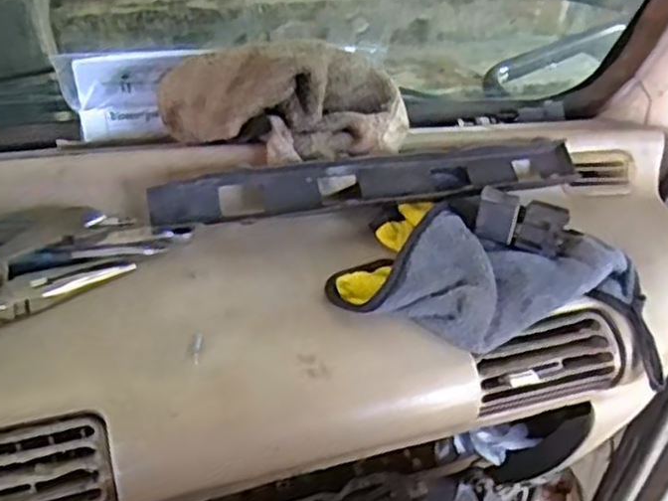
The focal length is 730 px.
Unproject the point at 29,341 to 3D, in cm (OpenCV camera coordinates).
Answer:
(-17.3, 5.2, 41.7)

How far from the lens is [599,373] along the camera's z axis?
48.1 centimetres

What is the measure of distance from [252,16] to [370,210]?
1.66m

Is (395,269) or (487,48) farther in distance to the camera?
(487,48)

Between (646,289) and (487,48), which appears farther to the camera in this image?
(487,48)

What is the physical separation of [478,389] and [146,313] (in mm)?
207

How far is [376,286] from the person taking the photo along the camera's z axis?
459mm

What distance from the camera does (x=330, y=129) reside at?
524 mm

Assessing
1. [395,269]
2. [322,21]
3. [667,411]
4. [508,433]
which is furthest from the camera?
[322,21]

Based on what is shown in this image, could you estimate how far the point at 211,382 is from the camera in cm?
41.2

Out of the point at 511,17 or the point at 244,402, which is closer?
the point at 244,402

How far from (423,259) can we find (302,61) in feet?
0.50

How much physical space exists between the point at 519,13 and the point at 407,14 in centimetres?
39.0

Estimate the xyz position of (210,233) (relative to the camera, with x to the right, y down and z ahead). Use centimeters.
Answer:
(-8.3, -1.2, 49.3)

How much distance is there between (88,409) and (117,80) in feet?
0.88

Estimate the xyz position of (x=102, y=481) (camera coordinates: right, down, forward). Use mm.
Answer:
(-120, 120, 380)

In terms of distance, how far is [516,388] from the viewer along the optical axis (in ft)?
1.52

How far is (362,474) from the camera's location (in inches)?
23.47

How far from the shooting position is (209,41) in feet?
6.58

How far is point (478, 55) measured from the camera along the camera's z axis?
2.16m

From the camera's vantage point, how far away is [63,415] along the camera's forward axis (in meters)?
0.39

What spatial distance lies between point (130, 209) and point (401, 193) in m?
0.19

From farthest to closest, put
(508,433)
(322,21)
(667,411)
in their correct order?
(322,21) > (667,411) > (508,433)
